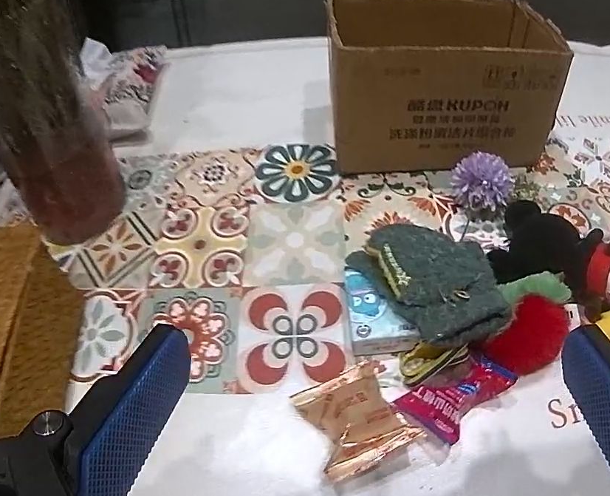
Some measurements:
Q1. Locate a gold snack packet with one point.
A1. (362, 425)

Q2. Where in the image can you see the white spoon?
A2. not found

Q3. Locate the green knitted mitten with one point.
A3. (433, 288)

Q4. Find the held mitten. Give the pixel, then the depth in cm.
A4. no held mitten in this image

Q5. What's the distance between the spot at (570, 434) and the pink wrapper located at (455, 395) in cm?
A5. 10.4

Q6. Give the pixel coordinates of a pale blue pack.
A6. (370, 325)

